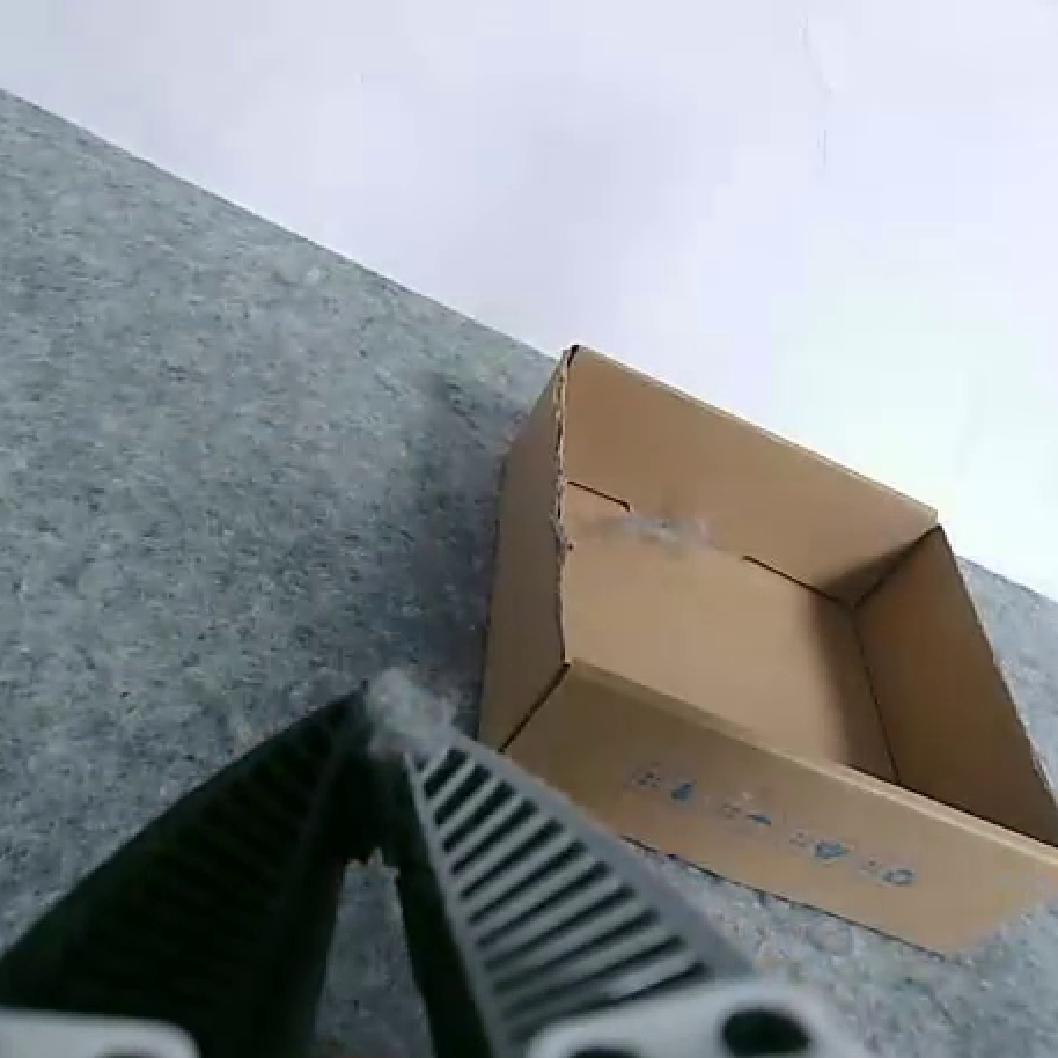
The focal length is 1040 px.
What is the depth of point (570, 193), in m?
0.406
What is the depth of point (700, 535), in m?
0.381
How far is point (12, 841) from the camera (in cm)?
21.0
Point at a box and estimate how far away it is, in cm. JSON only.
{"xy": [744, 658], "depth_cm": 35.2}
